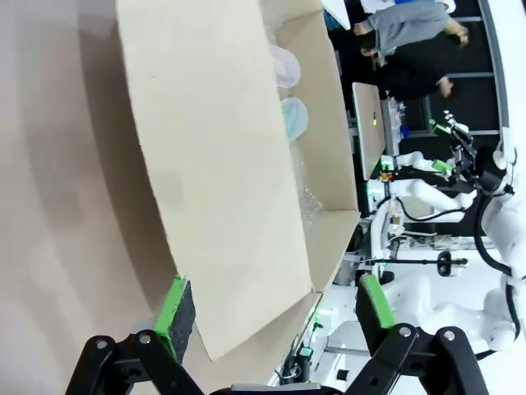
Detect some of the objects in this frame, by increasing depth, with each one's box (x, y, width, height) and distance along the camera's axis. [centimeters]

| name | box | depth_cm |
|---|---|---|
| cardboard box | [118, 0, 241, 391] | 19.8 |
| clear bubble wrap | [259, 0, 25, 44] | 42.6 |
| clear bubble wrap | [290, 142, 33, 90] | 52.7 |

